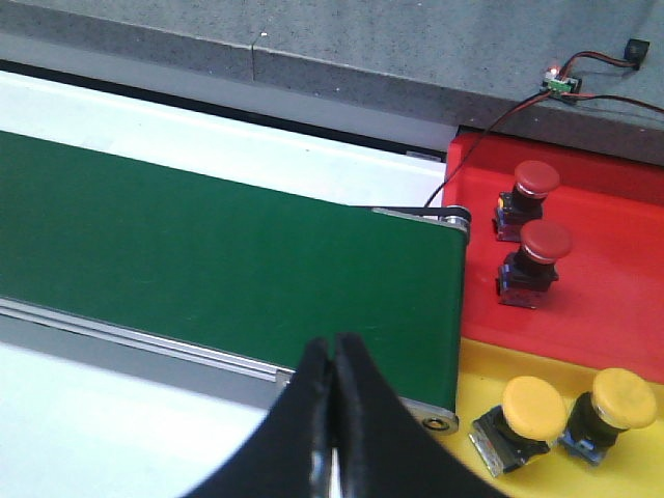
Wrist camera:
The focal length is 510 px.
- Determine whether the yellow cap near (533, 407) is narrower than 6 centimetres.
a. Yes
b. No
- a.
